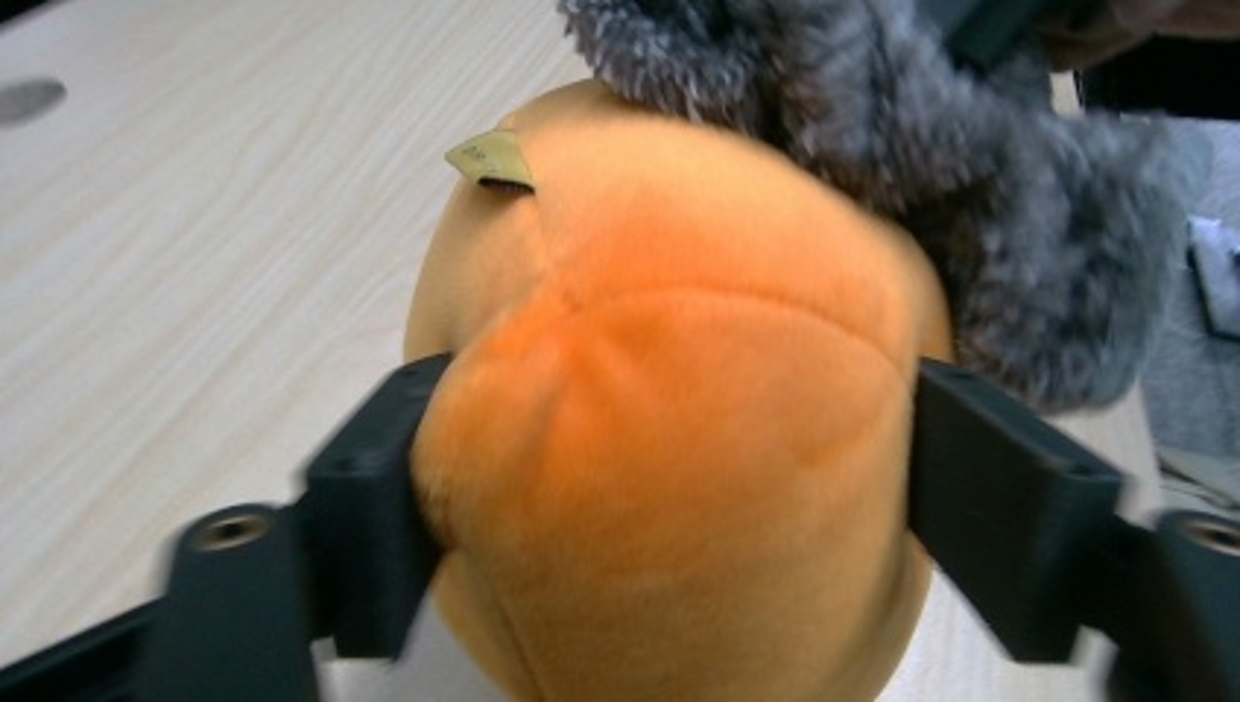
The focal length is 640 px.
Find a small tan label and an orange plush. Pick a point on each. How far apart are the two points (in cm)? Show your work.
Small tan label: at (489, 159), depth ≈ 8.8 cm
Orange plush: at (685, 317), depth ≈ 7.2 cm
Gap across the image ≈ 3.4 cm
Depth gap = 8.8 − 7.2 = 1.6 cm
Distance = √(gap across the image² + depth gap²) = √(3.4² + 1.6²) = 3.8 cm
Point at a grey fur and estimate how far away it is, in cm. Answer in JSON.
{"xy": [1039, 197], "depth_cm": 9.6}
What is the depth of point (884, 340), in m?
0.079
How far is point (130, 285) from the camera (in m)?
0.237
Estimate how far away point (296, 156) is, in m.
0.286
